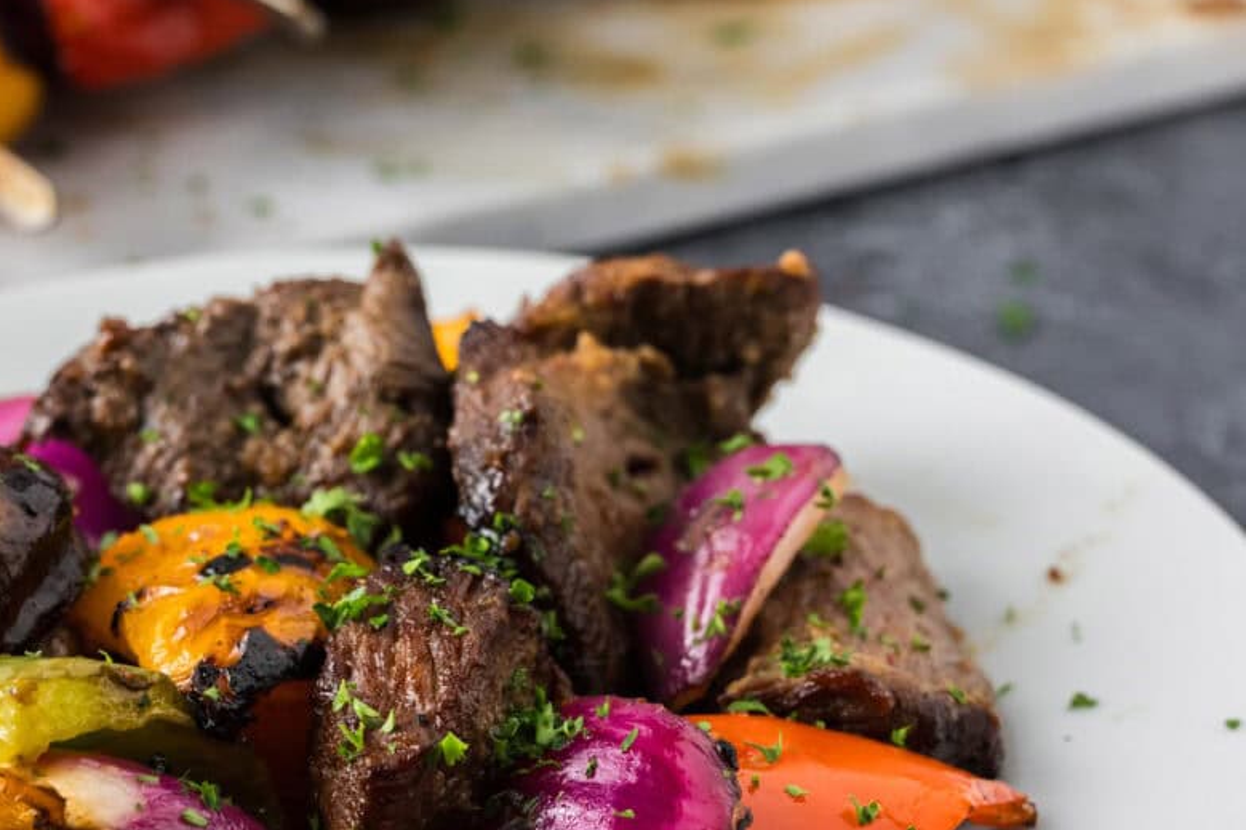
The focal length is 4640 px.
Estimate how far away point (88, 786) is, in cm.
62.0
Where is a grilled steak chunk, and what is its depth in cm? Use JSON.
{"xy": [611, 421], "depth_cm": 70.2}
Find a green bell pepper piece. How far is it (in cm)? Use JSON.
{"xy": [7, 741], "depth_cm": 62.2}
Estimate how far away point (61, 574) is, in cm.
65.8
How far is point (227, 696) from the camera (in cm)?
63.5
